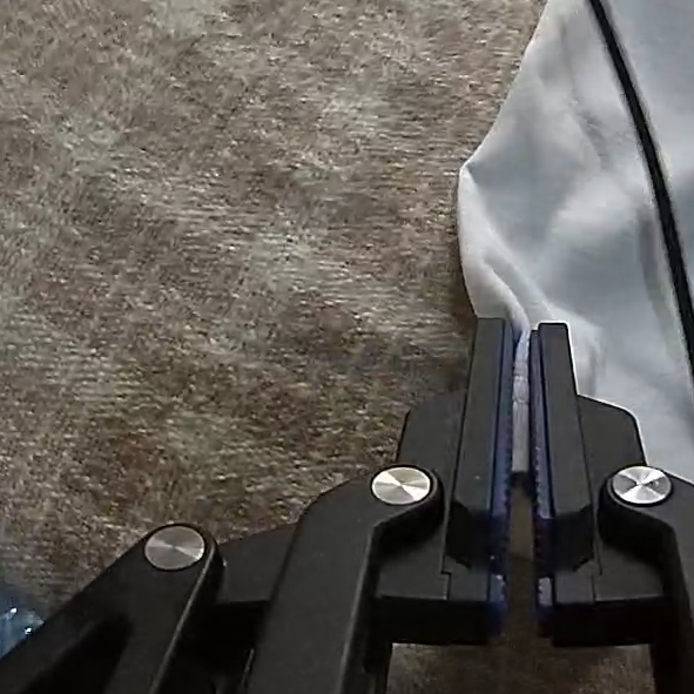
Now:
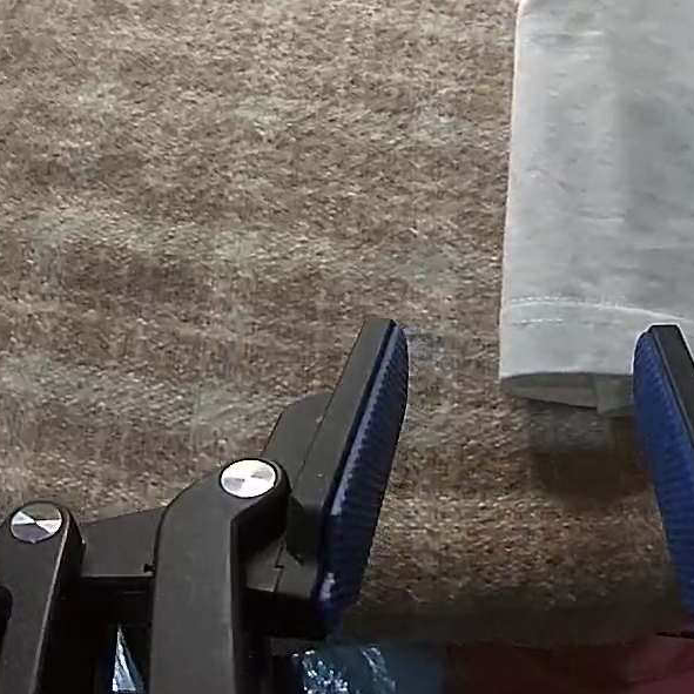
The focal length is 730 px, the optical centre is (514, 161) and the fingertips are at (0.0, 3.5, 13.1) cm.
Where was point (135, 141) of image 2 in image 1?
[396, 188]
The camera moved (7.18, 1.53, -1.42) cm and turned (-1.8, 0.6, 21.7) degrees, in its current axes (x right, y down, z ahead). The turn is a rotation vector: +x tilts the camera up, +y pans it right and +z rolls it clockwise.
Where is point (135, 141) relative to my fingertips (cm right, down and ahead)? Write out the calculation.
Same point in image 1: (396, 188)
Lens distortion: too large to triangulate
Depth by eye ≈ 16.7 cm
Right of the camera ≈ -9.6 cm
Down from the camera ≈ -0.5 cm
Offset = (right, down, depth) - fingertips = (-9.6, -0.5, 16.7) - (0.0, 3.5, 13.1) = (-9.6, -4.0, 3.6) cm
Would closing now pinch that exact spot? no
